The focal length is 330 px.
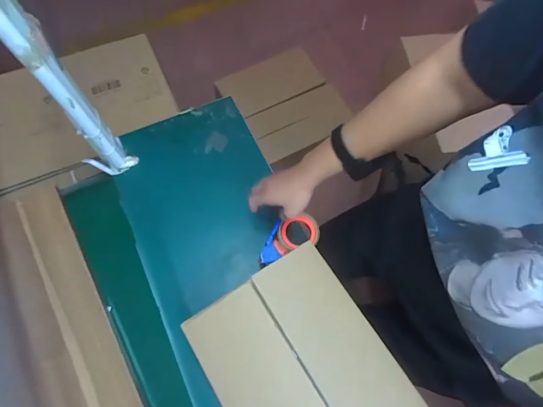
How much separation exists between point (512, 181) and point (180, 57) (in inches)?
78.18

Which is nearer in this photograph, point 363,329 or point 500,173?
point 500,173

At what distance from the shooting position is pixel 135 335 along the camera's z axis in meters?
0.68

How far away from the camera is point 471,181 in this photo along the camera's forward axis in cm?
32.0

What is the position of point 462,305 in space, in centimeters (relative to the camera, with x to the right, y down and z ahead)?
(19.8, 10.6, 35.0)

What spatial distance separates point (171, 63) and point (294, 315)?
185.6 cm

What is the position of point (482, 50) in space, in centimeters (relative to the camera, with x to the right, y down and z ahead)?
(18.9, -13.8, 30.3)

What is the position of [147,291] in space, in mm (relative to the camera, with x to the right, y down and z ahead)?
(-289, 204, 759)

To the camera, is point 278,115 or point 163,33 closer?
point 278,115

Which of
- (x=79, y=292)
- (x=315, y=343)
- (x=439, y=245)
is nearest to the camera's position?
(x=439, y=245)

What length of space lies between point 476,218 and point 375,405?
1.026 ft

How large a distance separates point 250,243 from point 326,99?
96.4cm

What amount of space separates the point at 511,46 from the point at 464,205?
0.14 meters

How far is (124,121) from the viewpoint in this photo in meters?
0.99

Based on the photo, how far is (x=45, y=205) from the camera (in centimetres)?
70.6

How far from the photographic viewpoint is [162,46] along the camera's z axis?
1861 millimetres

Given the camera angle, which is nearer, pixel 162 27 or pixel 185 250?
pixel 185 250

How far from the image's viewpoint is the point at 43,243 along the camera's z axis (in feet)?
2.25

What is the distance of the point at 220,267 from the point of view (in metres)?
0.71

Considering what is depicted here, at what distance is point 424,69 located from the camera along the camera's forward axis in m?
0.38

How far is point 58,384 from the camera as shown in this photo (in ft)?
1.98

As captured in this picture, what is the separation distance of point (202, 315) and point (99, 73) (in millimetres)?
845

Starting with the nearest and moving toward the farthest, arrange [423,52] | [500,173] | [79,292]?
[500,173] → [79,292] → [423,52]
